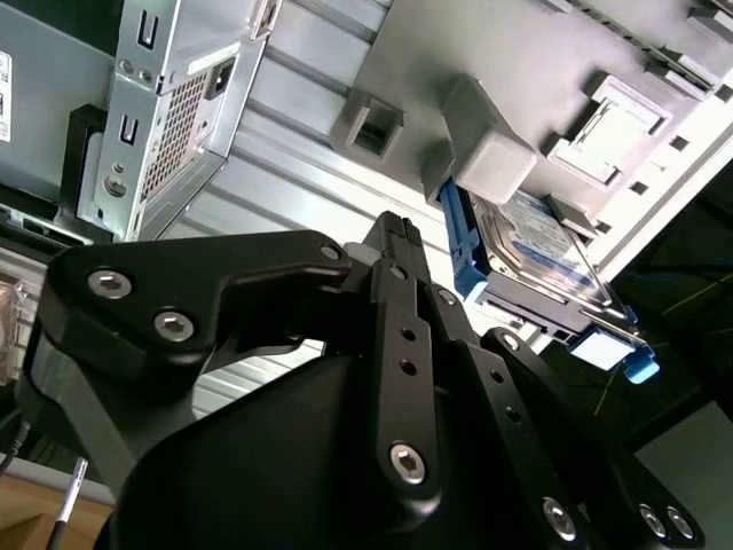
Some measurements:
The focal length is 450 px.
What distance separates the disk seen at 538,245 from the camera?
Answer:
26.7 centimeters
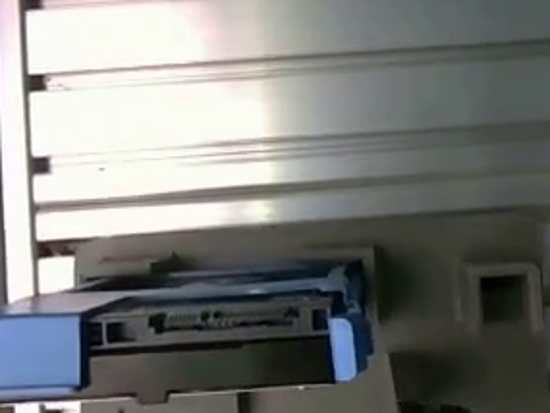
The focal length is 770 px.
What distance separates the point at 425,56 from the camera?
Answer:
35.7 centimeters
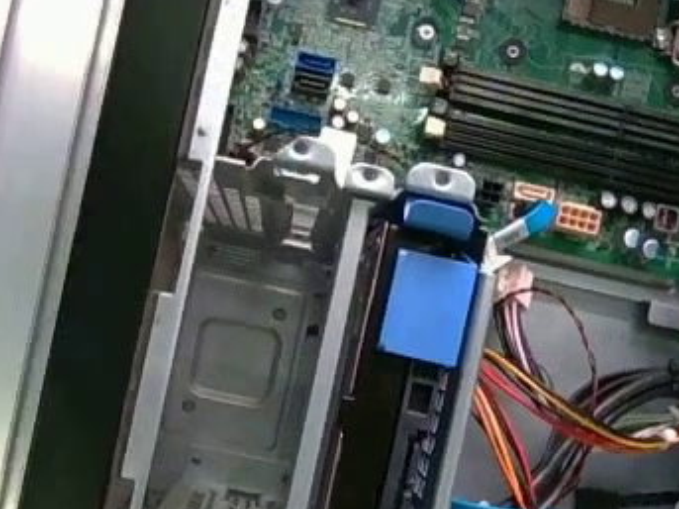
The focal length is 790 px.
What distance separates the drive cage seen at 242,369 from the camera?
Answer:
34.4 centimeters
